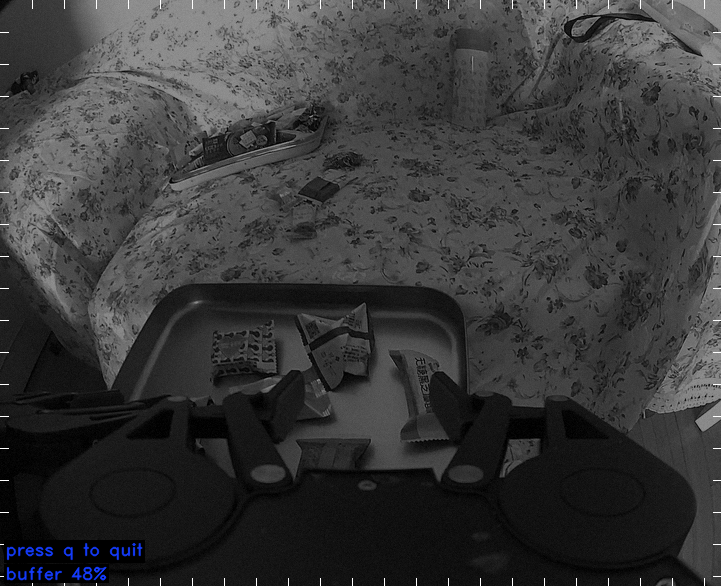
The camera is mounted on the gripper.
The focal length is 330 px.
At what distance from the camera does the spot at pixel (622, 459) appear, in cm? 4.9 centimetres
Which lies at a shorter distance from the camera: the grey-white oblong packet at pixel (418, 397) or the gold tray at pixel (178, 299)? The grey-white oblong packet
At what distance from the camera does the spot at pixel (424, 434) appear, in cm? 21.2 centimetres
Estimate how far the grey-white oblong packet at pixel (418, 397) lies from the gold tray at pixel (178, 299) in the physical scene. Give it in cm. 27.3 centimetres
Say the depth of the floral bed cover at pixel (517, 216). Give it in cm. 33.8 centimetres
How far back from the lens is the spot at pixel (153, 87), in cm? 51.2 centimetres
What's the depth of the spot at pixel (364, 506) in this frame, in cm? 4.9 centimetres
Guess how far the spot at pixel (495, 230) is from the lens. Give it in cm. 33.0 centimetres
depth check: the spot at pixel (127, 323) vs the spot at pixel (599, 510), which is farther The spot at pixel (127, 323)
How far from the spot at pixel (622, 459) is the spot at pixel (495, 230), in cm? 30.9 centimetres
